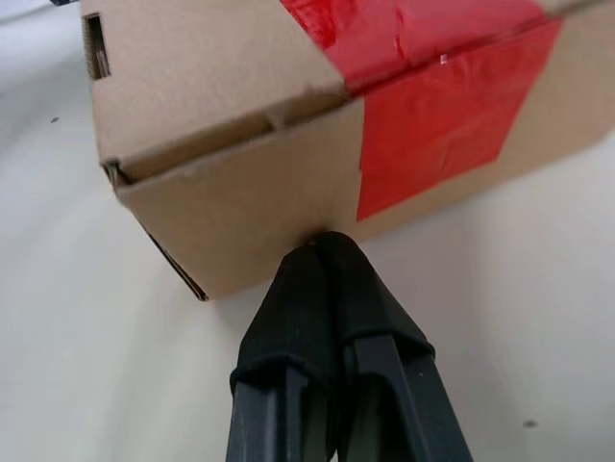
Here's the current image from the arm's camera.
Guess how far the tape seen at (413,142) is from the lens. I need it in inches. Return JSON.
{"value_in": 3.2}

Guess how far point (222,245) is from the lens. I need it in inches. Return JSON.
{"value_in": 3.3}

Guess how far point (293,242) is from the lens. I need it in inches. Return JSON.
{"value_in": 3.7}

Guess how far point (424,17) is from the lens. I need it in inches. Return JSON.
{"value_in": 2.9}

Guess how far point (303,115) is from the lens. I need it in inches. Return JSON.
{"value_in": 2.6}

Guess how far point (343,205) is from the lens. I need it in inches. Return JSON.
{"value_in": 3.5}

